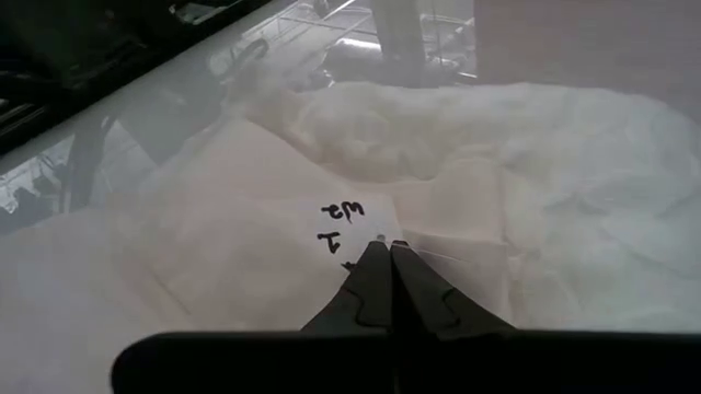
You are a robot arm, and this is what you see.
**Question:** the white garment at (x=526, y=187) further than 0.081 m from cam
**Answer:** Yes.

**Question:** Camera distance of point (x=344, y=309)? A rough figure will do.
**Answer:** 0.06 m.

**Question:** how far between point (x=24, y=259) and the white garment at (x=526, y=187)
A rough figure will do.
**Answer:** 0.32 m.

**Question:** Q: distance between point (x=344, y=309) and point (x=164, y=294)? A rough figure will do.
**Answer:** 0.16 m.

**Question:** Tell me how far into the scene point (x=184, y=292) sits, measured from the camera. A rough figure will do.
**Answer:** 0.18 m.

